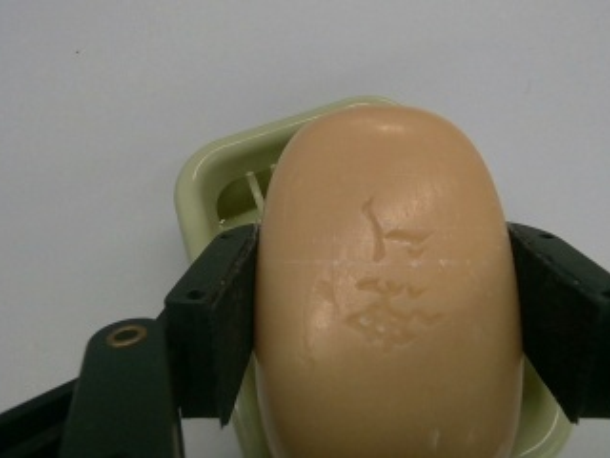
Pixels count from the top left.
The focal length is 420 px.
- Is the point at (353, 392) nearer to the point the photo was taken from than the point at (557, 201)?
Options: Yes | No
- Yes
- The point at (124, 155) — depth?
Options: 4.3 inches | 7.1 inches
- 7.1 inches
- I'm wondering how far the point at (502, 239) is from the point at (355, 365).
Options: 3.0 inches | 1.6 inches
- 1.6 inches
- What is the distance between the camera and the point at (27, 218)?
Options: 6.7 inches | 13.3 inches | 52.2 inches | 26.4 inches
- 6.7 inches
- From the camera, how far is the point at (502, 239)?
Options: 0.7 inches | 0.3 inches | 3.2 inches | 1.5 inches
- 3.2 inches
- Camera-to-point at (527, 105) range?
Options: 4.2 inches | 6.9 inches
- 6.9 inches
